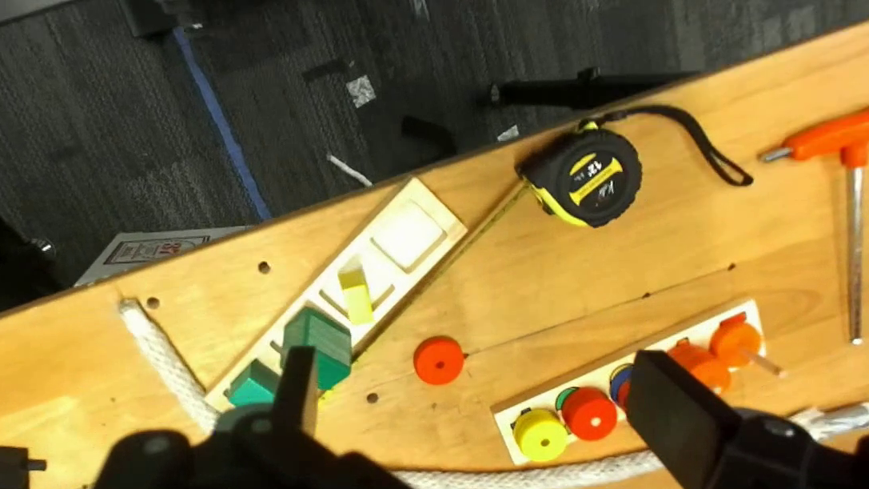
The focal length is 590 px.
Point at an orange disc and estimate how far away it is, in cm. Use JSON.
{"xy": [439, 350], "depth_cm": 43.6}
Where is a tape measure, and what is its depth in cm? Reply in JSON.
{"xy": [584, 174], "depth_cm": 37.1}
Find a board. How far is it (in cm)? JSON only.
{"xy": [414, 230], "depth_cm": 40.5}
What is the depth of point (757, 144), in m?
0.417
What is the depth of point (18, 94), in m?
1.151
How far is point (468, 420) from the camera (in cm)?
46.9
